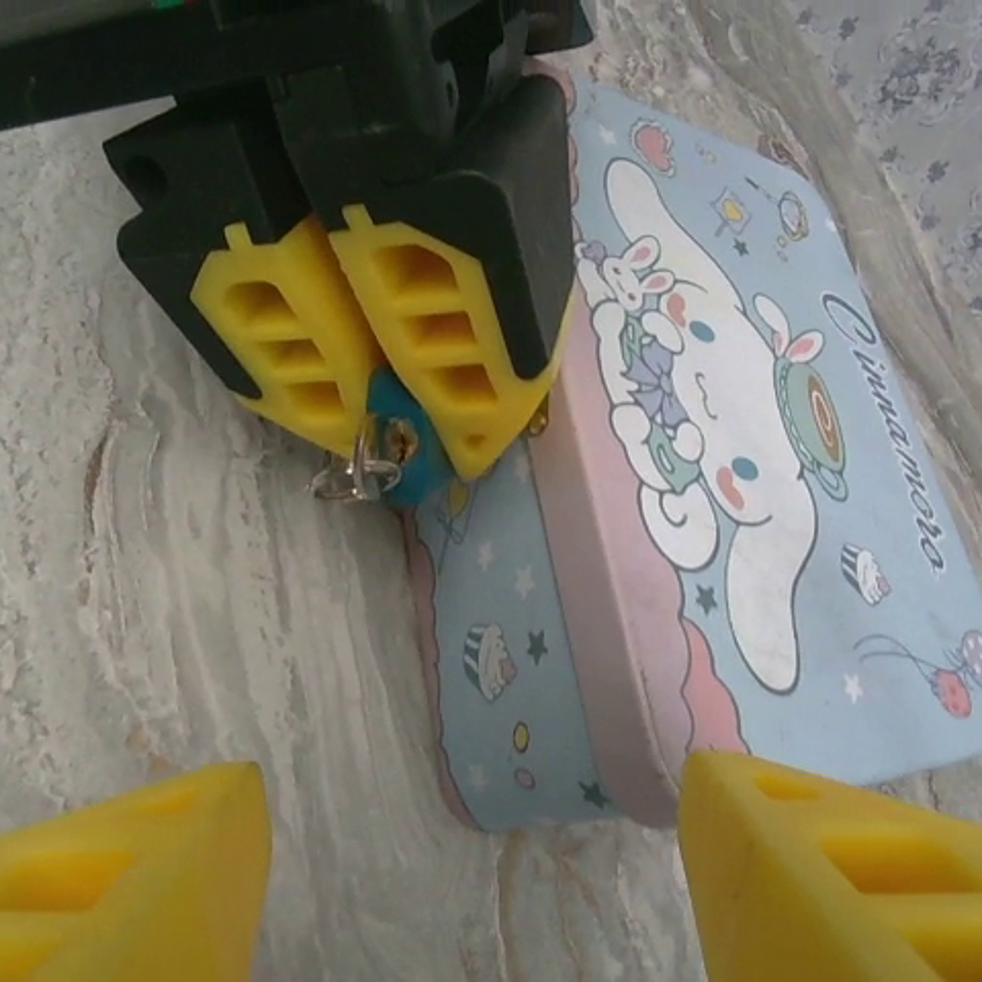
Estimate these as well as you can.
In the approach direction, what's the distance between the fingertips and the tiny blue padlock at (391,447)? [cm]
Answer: 6.6 centimetres
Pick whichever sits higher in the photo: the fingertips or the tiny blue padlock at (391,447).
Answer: The tiny blue padlock at (391,447)
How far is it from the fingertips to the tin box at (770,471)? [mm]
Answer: 114 millimetres
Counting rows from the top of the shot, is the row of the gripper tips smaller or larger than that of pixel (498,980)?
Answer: Smaller
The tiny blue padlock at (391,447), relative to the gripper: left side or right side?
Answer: Left
